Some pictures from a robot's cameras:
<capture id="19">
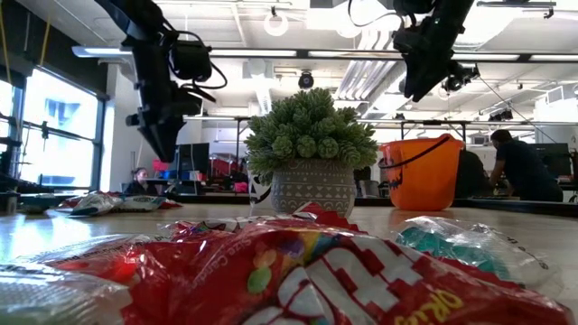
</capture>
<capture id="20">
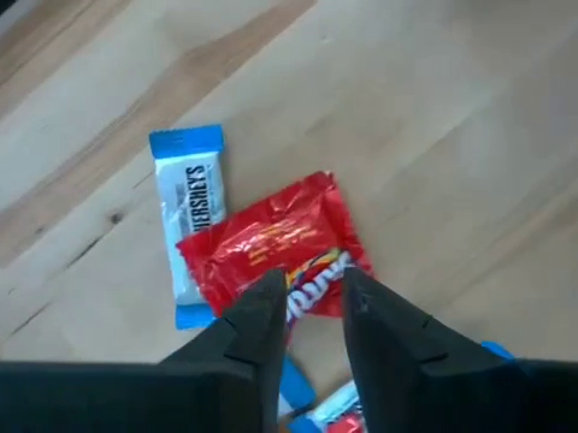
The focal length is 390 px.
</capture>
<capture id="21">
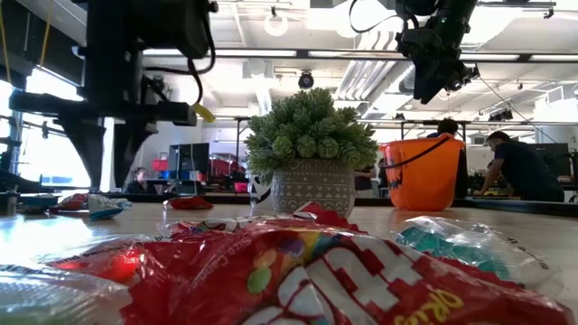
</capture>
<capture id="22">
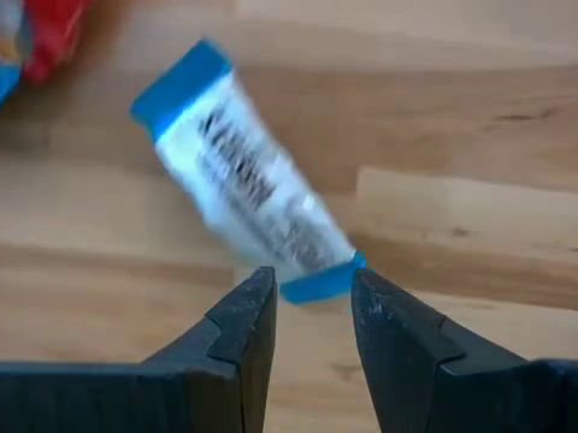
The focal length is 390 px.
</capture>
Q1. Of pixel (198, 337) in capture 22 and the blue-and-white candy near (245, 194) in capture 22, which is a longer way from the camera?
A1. The blue-and-white candy near (245, 194) in capture 22

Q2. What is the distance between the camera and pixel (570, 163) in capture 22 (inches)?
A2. 5.4 inches

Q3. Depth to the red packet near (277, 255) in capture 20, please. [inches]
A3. 7.2 inches

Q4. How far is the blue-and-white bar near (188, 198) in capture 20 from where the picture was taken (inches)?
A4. 7.2 inches

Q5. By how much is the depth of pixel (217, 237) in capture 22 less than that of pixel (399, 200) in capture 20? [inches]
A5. 1.9 inches

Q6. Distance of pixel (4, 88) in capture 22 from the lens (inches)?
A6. 4.5 inches

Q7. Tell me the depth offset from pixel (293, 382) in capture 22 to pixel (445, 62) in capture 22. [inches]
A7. -1.2 inches

